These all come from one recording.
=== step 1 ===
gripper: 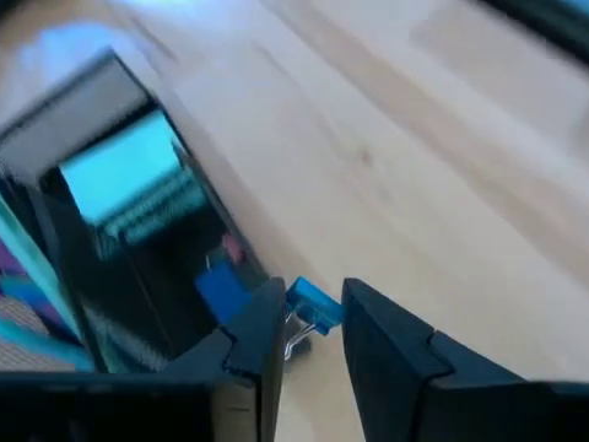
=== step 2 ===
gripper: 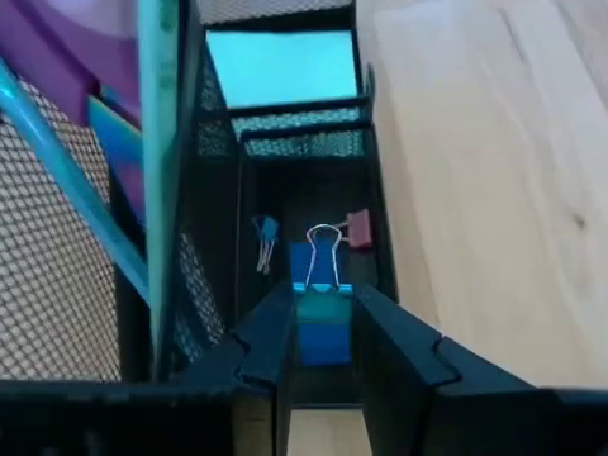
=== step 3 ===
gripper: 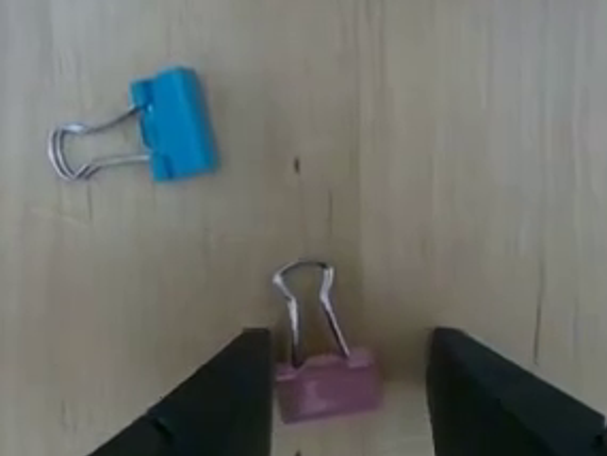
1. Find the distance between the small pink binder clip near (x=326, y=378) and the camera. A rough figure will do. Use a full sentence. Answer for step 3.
The image puts the small pink binder clip near (x=326, y=378) at a depth of 10 cm.
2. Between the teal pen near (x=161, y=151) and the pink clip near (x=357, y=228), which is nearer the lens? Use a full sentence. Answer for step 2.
From the camera's viewpoint, the closer of the pink clip near (x=357, y=228) and the teal pen near (x=161, y=151) is the teal pen.
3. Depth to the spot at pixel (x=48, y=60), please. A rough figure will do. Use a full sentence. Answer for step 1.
The image puts the spot at pixel (x=48, y=60) at a depth of 33 cm.
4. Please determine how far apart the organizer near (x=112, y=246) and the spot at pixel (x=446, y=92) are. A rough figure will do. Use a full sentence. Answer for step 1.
The direct distance between the organizer near (x=112, y=246) and the spot at pixel (x=446, y=92) works out to 21 cm.
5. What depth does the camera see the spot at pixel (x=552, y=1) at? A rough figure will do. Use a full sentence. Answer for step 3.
Along the camera's viewing axis, the spot at pixel (x=552, y=1) is 9 cm out.
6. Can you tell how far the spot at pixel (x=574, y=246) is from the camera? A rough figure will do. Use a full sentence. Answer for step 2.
The spot at pixel (x=574, y=246) is at a depth of 17 cm.
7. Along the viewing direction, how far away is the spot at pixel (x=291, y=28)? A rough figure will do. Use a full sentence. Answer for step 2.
The spot at pixel (x=291, y=28) is at a depth of 22 cm.
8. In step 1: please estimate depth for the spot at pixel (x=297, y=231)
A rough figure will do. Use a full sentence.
The spot at pixel (x=297, y=231) has a depth from the camera of 23 cm.
